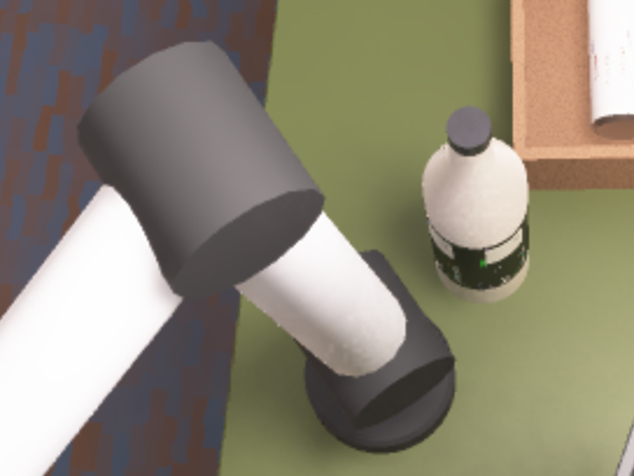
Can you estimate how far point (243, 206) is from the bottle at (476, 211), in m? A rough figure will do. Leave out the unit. 0.5
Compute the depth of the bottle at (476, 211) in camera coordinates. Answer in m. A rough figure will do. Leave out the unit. 1.4
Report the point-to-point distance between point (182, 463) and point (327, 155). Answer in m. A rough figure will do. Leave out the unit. 0.8
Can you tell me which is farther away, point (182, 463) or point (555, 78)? point (182, 463)
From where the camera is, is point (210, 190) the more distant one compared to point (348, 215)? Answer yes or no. no
